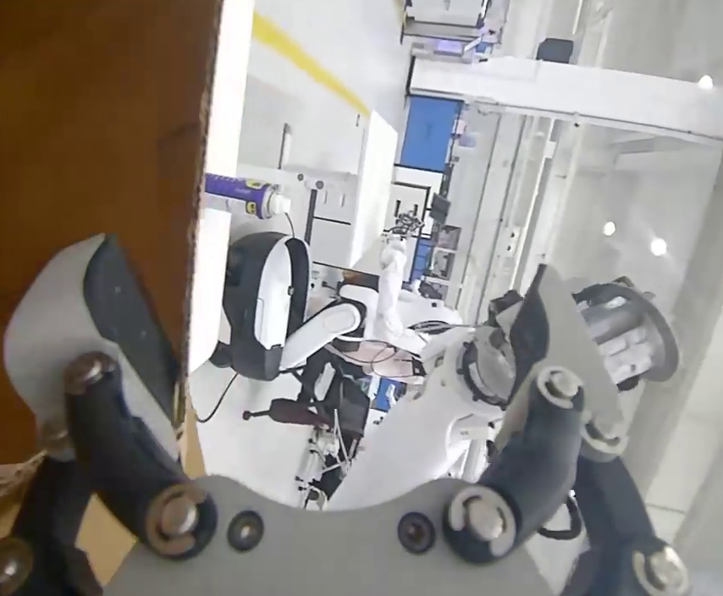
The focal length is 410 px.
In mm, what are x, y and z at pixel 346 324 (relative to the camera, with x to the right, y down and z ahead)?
(-68, 123, 1962)

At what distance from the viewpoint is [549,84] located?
5088mm

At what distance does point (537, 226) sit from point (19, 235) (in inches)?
260.71

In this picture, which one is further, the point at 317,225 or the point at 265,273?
the point at 317,225

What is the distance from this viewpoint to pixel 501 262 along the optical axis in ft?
20.662

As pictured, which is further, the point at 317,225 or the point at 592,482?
the point at 317,225

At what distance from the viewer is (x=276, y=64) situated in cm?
195.4

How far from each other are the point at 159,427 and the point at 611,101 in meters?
6.111

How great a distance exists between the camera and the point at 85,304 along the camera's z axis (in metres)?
0.081

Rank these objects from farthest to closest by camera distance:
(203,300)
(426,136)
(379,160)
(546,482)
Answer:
(426,136) → (379,160) → (203,300) → (546,482)

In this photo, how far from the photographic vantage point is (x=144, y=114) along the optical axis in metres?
0.193

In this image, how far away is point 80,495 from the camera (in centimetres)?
8.1

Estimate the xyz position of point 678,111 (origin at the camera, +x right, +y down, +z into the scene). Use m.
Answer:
(3.539, -2.061, 4.352)

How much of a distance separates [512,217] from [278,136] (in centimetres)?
479.3

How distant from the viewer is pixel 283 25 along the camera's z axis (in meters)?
1.907

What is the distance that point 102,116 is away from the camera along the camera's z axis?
0.646 feet

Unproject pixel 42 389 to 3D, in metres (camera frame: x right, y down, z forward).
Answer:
(-0.063, 0.018, 0.076)

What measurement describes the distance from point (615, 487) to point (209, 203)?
48.6cm

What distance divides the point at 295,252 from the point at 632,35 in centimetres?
562.2

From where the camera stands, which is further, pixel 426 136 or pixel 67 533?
pixel 426 136

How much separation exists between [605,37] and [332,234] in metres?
4.847

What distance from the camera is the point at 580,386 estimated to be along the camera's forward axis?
0.087 meters

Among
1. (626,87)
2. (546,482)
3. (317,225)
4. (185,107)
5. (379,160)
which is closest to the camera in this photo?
(546,482)
